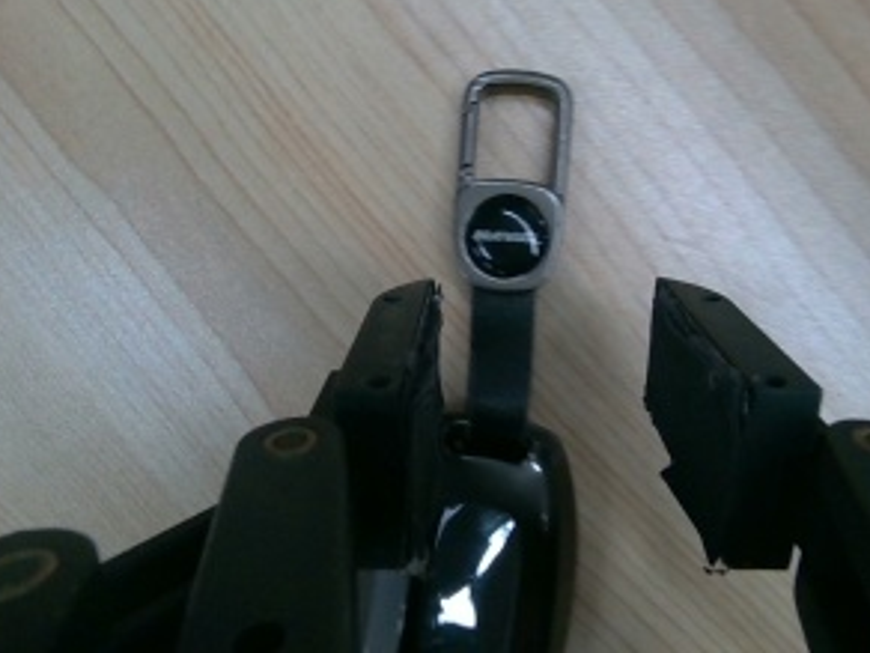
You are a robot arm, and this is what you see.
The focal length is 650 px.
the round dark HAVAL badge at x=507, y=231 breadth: 15 mm
